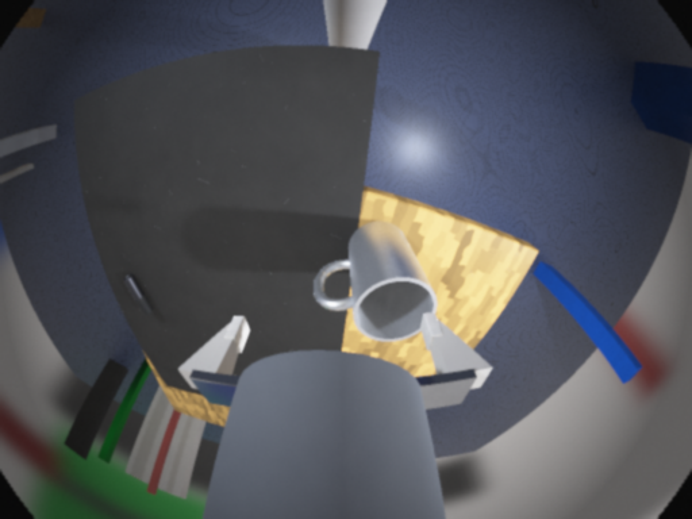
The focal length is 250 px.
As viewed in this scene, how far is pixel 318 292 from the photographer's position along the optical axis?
227 millimetres

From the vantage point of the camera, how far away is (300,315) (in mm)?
343

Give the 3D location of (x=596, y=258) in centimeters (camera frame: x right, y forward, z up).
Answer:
(225.8, 146.3, 0.6)

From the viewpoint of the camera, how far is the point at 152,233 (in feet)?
0.886

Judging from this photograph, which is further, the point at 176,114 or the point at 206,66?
the point at 176,114

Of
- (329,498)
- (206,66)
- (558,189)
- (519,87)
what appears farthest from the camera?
(558,189)

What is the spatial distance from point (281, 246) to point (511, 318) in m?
2.085

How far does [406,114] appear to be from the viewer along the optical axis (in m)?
1.013

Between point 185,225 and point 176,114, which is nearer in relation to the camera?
point 176,114

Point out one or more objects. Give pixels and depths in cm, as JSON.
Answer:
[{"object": "mug", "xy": [373, 269], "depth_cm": 19.8}]

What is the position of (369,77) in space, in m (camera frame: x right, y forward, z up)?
(0.023, 0.198, 0.175)

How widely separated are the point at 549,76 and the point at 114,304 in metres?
3.653

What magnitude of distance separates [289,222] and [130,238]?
25.2cm

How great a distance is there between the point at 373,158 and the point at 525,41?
3.820ft

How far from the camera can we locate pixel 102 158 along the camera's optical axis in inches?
8.21

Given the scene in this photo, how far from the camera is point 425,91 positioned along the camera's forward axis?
0.952 m

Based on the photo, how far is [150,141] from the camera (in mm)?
211

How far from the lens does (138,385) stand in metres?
1.256
